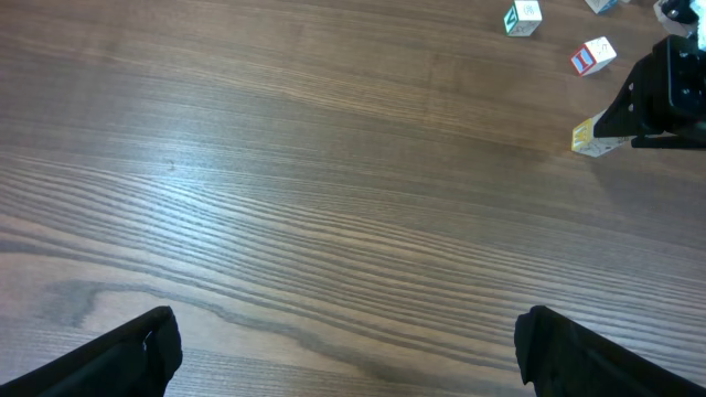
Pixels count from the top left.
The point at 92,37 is zero centimetres above the tabletop.
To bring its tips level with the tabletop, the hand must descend twenty-seven centimetres.
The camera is thirty-seven centimetres above the tabletop.
